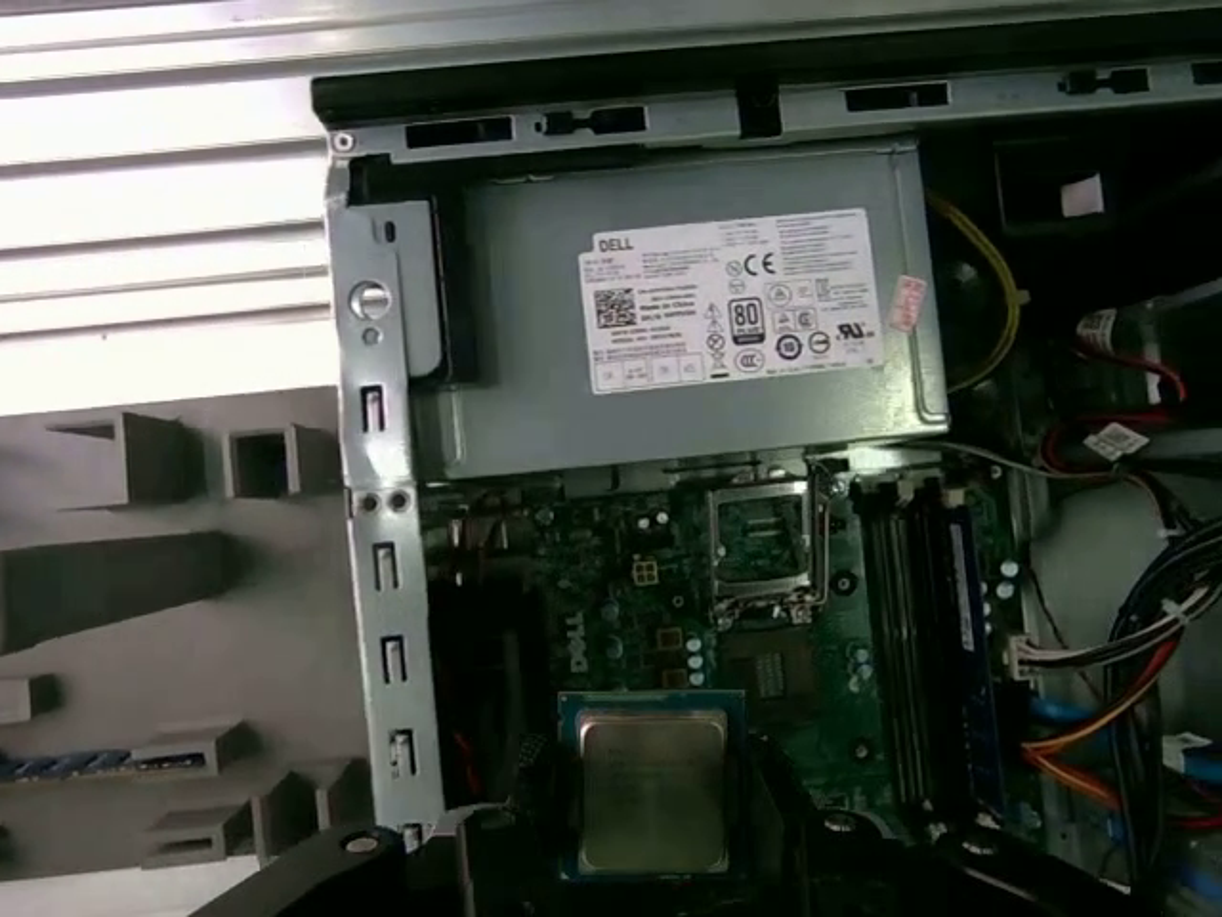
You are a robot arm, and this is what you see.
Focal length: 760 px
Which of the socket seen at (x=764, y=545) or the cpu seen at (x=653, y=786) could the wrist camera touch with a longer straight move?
the socket
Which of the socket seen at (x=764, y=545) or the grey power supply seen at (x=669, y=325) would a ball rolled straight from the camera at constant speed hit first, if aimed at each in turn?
the grey power supply
